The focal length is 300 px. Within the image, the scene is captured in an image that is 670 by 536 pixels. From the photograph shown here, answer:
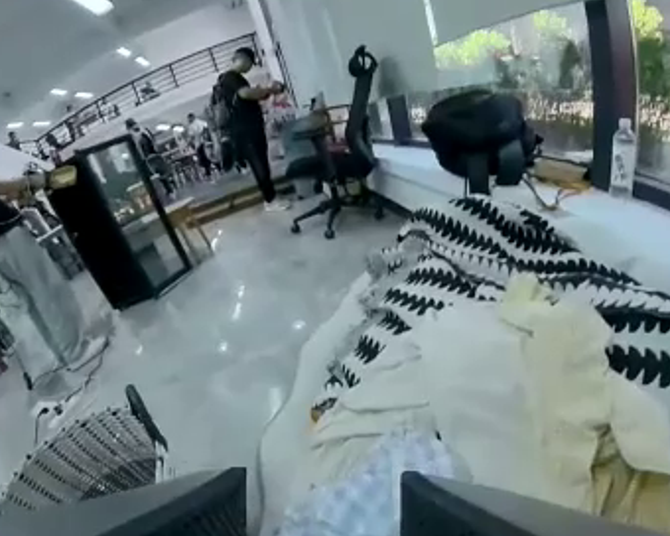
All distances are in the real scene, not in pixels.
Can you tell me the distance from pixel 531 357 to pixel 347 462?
0.244 m

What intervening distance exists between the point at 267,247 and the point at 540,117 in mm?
1710

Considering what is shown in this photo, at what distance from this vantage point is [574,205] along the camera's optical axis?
2.221 feet

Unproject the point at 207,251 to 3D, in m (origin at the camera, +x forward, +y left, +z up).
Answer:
(2.413, 1.062, 0.165)

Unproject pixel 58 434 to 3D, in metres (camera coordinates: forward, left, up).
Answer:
(0.338, 0.479, -0.262)

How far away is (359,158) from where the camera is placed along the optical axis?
1.906 meters

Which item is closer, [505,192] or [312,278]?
[505,192]

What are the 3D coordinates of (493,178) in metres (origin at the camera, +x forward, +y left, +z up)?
(0.981, -0.542, 0.322)

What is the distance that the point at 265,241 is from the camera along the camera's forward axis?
7.258 ft

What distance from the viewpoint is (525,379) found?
0.253m

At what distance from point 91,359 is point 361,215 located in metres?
1.961

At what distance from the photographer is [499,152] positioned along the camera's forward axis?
90.8 cm

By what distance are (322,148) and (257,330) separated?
1.154 m

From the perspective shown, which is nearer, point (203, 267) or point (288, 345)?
point (288, 345)

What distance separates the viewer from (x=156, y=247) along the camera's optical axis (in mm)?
1870

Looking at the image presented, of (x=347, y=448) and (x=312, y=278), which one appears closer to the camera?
(x=347, y=448)

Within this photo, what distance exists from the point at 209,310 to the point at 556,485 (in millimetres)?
1525

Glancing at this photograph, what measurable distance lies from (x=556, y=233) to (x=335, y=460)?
0.514 meters

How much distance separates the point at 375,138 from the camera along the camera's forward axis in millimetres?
2611

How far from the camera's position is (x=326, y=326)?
2.331 feet

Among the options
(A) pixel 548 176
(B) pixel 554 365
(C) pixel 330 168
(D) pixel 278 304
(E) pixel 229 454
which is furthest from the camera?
(C) pixel 330 168

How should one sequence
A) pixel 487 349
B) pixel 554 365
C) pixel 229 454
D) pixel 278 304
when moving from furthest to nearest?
pixel 278 304
pixel 229 454
pixel 487 349
pixel 554 365

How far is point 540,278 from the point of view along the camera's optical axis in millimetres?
402
